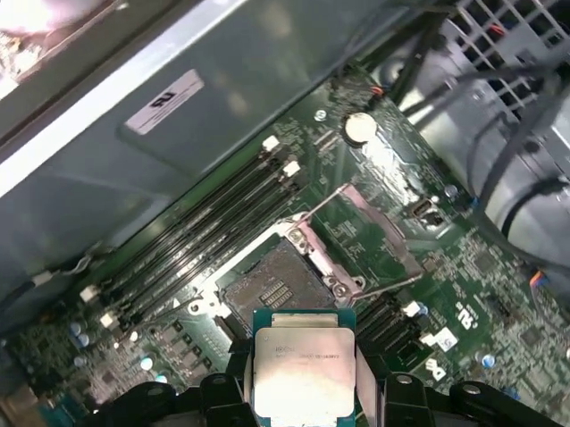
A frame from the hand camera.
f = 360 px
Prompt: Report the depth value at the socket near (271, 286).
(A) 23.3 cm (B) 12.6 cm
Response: (A) 23.3 cm

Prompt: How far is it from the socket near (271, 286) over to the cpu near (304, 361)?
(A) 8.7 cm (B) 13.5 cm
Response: (A) 8.7 cm

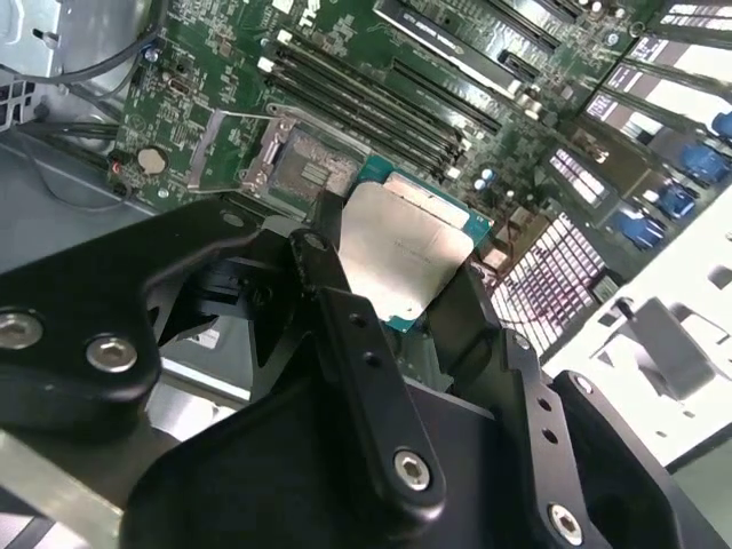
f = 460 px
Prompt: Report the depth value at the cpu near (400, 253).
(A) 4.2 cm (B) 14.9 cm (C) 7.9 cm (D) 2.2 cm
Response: (B) 14.9 cm

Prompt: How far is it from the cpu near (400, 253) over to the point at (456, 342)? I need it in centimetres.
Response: 3.4 cm

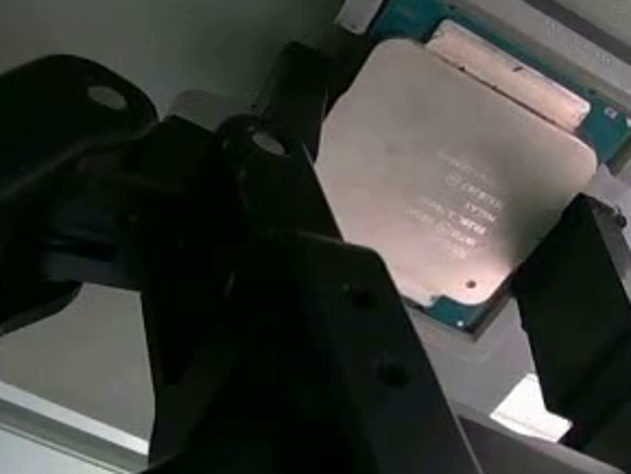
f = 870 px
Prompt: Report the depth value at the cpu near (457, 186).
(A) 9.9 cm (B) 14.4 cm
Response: (B) 14.4 cm

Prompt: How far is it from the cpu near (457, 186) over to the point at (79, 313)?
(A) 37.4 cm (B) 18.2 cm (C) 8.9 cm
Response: (C) 8.9 cm

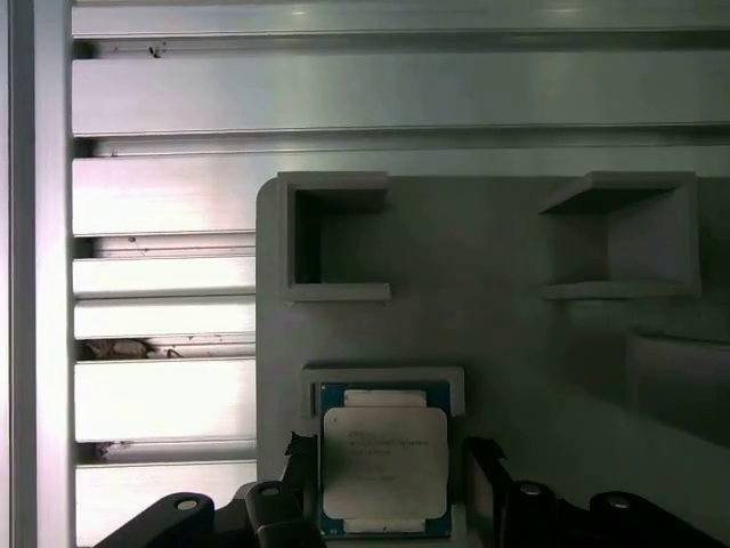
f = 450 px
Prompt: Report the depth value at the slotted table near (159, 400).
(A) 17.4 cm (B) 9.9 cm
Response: (A) 17.4 cm

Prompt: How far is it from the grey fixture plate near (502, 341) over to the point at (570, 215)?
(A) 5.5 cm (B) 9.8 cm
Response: (A) 5.5 cm

